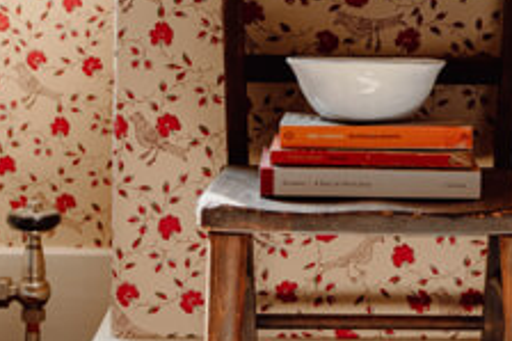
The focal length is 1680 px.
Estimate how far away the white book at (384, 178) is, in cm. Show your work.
Opposite edges: (260, 173), (482, 190)
True size: about 22.2 cm
Size in pixels = sqrt((482 - 260)^2 + (190 - 173)^2) = 223 px
Distance from the camera = focal length * true size / size in pixels = 1680 * 22.2 / 223 = 167.2 cm
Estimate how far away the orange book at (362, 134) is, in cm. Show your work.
Opposite edges: (278, 130), (474, 135)
True size: about 19.7 cm
Size in pixels = sqrt((474 - 278)^2 + (135 - 130)^2) = 196 px
Distance from the camera = focal length * true size / size in pixels = 1680 * 19.7 / 196 = 168.9 cm
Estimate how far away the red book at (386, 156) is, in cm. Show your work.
Opposite edges: (268, 156), (474, 157)
True size: about 20.7 cm
Size in pixels = sqrt((474 - 268)^2 + (157 - 156)^2) = 206 px
Distance from the camera = focal length * true size / size in pixels = 1680 * 20.7 / 206 = 168.8 cm
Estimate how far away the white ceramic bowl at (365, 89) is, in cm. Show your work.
Opposite edges: (287, 64), (445, 66)
True size: about 16.8 cm
Size in pixels = sqrt((445 - 287)^2 + (66 - 64)^2) = 158 px
Distance from the camera = focal length * true size / size in pixels = 1680 * 16.8 / 158 = 178.6 cm
